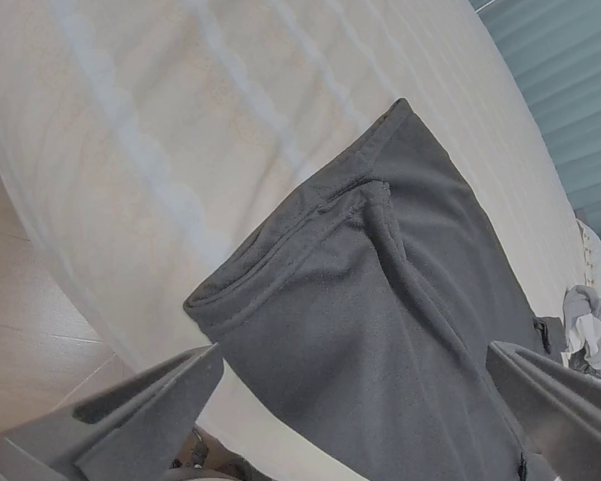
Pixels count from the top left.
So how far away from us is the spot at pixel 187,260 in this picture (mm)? It's 132 mm away.
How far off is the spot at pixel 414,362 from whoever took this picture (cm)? Its depth is about 18.6 cm.
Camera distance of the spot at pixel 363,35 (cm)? That's 25.1 cm.
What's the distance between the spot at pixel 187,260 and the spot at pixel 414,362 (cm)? Approximately 16.0 cm.
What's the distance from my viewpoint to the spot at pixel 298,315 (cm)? About 15.2 cm.
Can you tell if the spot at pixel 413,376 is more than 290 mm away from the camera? no
